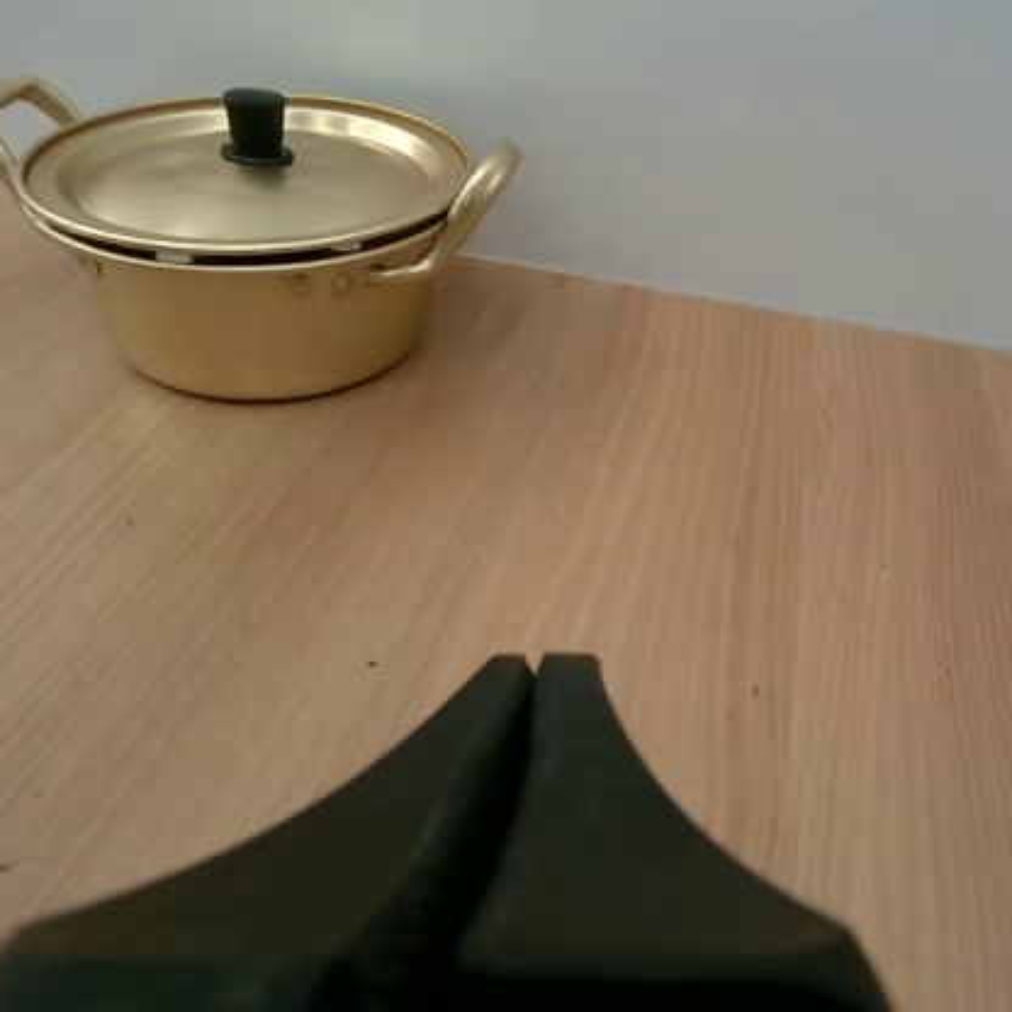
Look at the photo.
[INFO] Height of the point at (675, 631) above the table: 0.000 m.
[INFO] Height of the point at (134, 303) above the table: 0.045 m.
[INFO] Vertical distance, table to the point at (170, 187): 0.075 m.
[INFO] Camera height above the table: 0.222 m.
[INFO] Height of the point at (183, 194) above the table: 0.075 m.
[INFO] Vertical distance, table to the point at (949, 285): 0.029 m.
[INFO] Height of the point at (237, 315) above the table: 0.046 m.
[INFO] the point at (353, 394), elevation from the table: 0.000 m.
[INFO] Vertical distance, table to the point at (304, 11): 0.109 m.
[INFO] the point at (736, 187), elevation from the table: 0.060 m.
